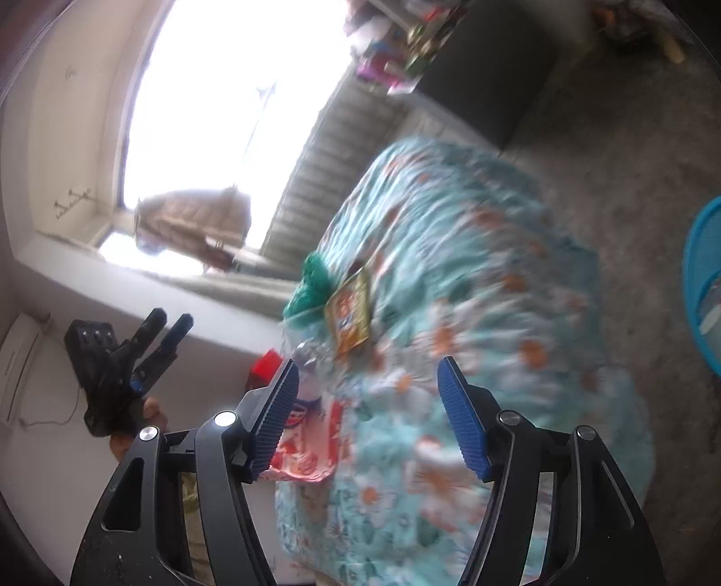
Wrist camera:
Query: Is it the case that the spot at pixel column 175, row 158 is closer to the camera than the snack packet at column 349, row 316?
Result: no
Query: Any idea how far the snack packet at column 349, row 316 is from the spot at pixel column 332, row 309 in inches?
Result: 2.3
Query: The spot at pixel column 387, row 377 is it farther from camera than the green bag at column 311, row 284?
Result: no
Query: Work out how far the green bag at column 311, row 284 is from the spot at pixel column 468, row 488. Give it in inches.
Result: 12.8
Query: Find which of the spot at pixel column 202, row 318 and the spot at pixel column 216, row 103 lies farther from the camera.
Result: spot at pixel column 216, row 103
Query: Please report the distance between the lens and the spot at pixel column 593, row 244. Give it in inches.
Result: 19.0
